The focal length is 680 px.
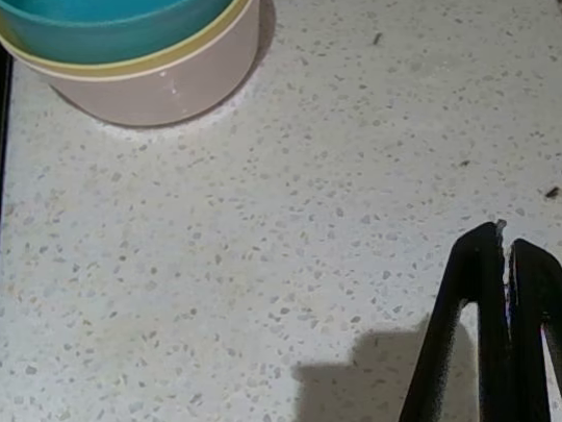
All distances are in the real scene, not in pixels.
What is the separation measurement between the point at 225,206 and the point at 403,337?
103mm

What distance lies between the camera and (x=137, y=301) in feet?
1.009

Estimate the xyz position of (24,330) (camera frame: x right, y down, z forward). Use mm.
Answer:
(-105, 51, 311)

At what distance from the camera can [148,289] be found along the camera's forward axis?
31.0cm

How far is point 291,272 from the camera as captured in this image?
0.988 ft

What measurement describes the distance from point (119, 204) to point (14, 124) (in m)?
0.076

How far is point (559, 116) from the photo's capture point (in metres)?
0.317

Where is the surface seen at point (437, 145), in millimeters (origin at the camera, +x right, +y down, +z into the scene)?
(75, -32, 321)

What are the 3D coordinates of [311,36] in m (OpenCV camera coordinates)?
(0.018, -0.090, 0.368)

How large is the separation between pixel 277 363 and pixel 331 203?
7.8 centimetres

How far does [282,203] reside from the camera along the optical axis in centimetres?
32.0

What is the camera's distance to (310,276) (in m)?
0.298

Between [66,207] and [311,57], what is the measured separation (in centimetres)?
13.8

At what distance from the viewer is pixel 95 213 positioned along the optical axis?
13.22 inches

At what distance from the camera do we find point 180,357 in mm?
290

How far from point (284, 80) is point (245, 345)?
5.51 inches

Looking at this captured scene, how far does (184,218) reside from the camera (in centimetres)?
32.6

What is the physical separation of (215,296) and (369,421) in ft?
0.284
